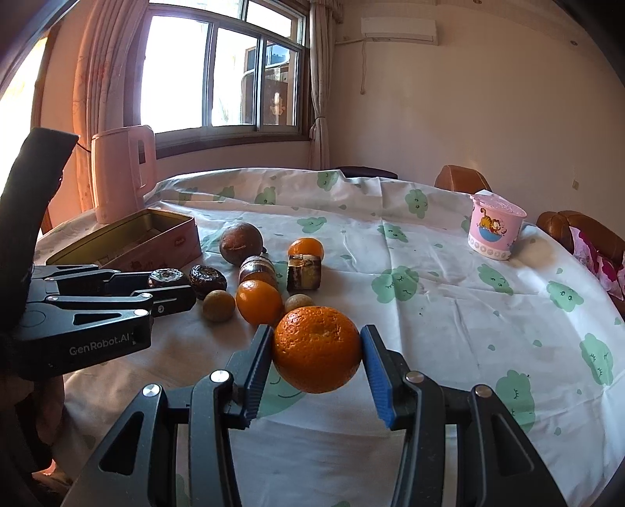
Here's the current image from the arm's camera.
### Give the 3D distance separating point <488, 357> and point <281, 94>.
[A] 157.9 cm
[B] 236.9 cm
[B]

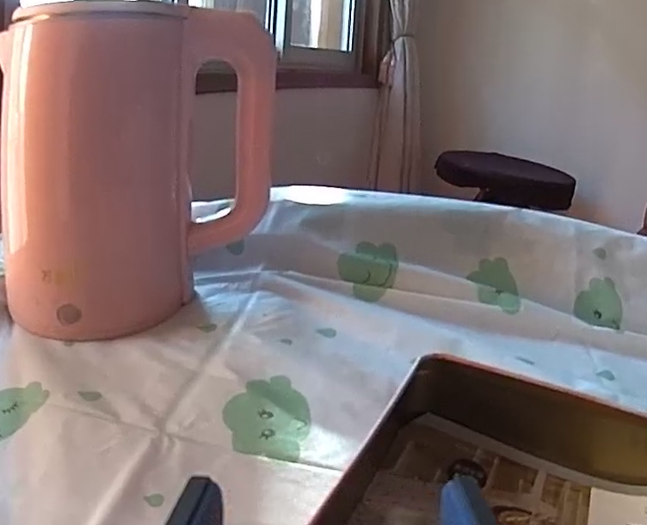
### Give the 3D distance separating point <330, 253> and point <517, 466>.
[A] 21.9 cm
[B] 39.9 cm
[A]

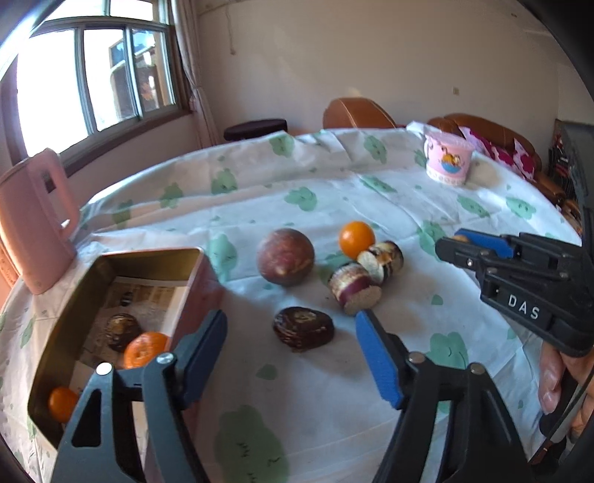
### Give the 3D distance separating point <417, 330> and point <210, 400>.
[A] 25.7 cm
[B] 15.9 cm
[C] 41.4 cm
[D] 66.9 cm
[B]

